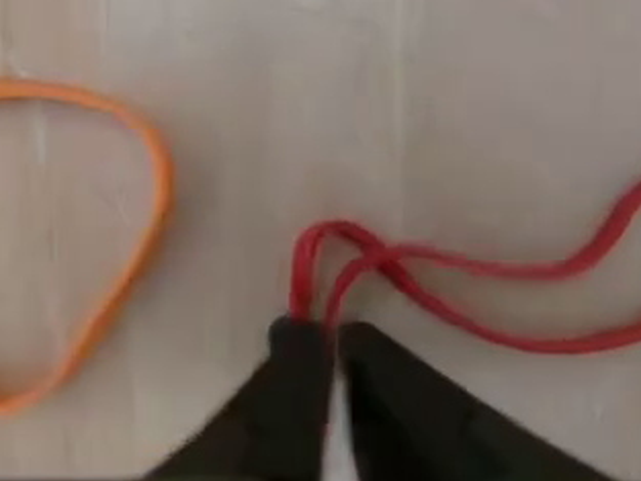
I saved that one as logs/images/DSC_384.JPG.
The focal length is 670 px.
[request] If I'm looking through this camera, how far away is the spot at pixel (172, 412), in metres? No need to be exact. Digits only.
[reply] 0.10
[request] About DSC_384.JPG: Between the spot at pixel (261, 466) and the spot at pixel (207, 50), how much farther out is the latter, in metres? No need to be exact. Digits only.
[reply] 0.03
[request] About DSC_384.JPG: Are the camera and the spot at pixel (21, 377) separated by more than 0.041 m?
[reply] Yep
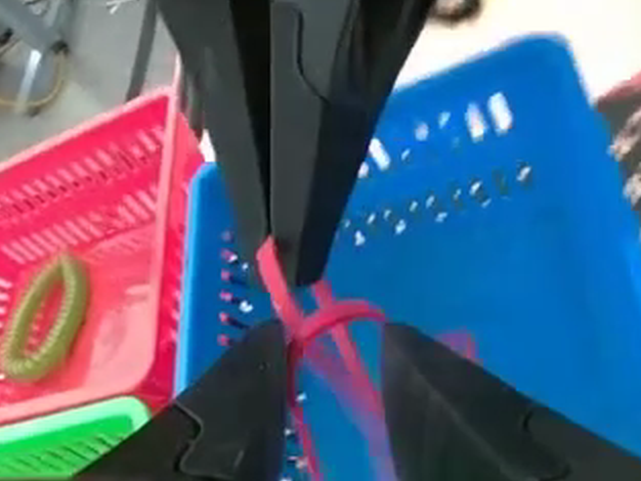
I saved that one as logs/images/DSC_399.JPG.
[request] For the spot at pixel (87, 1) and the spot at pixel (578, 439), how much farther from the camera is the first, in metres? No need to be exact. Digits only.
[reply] 2.64
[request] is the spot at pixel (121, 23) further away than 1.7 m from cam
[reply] Yep
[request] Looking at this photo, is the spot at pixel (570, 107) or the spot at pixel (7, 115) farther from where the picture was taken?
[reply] spot at pixel (7, 115)
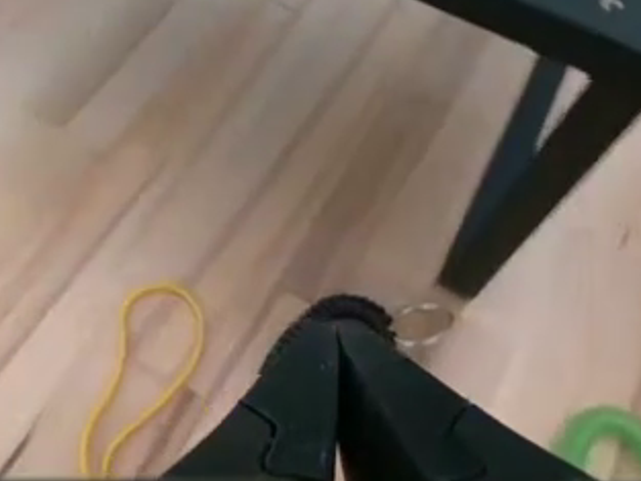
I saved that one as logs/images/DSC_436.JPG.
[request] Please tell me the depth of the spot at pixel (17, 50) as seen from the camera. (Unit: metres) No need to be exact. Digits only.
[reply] 0.30
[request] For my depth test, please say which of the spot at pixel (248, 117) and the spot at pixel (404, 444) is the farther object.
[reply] spot at pixel (248, 117)
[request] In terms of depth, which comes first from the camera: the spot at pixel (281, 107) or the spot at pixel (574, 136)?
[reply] spot at pixel (574, 136)
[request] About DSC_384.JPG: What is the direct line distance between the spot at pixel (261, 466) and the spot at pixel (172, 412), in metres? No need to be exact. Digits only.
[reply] 0.04
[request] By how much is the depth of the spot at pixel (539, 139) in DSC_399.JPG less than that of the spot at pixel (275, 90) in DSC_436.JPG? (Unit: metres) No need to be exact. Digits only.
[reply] 0.12
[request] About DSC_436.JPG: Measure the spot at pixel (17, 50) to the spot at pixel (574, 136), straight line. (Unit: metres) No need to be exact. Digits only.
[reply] 0.25
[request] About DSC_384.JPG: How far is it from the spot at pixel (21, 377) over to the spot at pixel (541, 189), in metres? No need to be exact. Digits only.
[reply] 0.08
